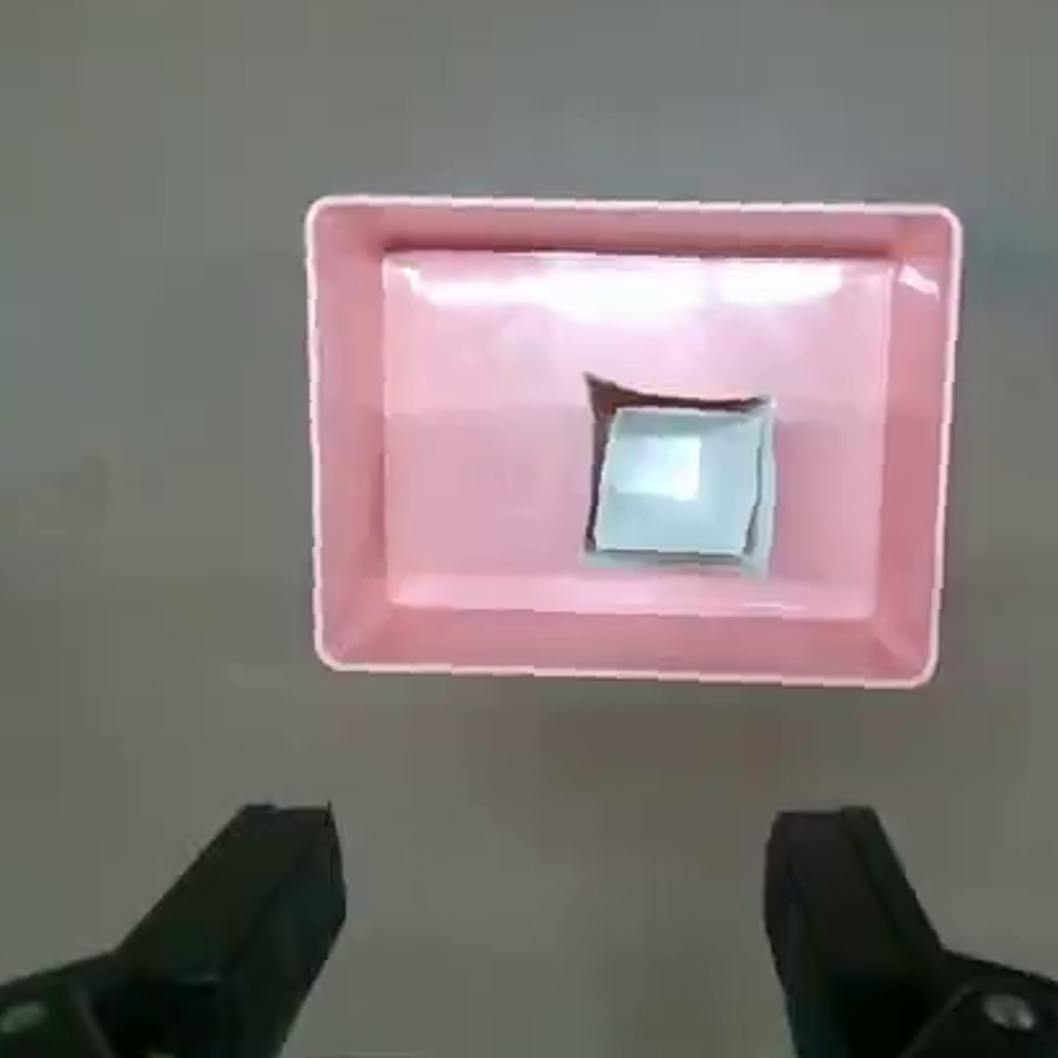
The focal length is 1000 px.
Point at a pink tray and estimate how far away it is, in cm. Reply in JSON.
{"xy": [362, 439], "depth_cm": 56.4}
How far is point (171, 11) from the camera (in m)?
0.572
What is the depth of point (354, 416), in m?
0.554
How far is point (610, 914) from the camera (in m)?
0.640
